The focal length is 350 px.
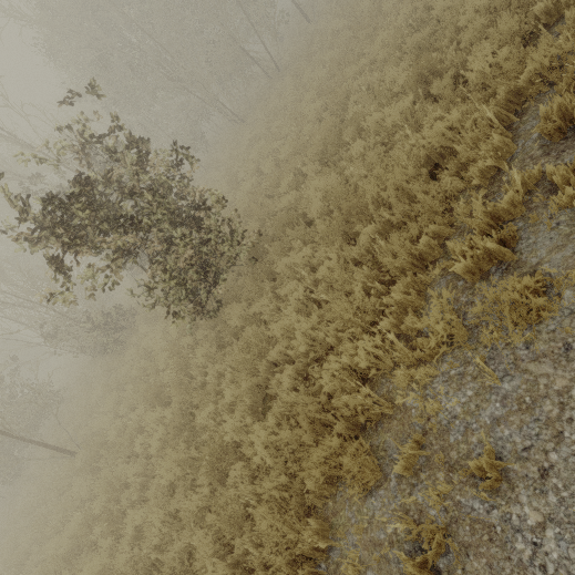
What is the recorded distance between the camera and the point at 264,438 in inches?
175

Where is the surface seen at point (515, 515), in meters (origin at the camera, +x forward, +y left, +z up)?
(2.41, -1.66, -1.65)

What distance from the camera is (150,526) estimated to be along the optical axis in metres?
5.77

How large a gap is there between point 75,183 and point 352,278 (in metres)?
4.67

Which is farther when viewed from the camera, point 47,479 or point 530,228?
point 47,479

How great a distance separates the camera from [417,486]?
3.05m

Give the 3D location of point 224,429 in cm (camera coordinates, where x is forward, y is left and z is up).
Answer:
(553, 98, -225)

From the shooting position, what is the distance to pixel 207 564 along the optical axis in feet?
14.1

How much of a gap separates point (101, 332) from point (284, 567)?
13.6 meters

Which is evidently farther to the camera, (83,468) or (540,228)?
(83,468)

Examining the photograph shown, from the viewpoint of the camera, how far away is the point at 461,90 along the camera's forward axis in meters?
5.72

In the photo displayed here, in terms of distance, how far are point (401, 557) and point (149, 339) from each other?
11.2 meters

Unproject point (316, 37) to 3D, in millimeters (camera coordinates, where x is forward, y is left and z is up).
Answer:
(16387, -1337, 11103)

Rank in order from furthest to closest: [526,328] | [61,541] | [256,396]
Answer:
1. [61,541]
2. [256,396]
3. [526,328]

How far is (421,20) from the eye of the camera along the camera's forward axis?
867cm

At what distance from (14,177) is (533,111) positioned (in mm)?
18170

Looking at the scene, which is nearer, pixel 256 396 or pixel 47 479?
pixel 256 396

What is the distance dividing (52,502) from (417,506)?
1283cm

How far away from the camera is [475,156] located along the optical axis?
4.50m

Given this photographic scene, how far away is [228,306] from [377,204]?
3.71 metres

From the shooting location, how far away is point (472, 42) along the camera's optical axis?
6.17 meters

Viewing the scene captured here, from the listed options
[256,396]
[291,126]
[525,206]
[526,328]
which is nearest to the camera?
[526,328]

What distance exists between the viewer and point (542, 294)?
2983 mm
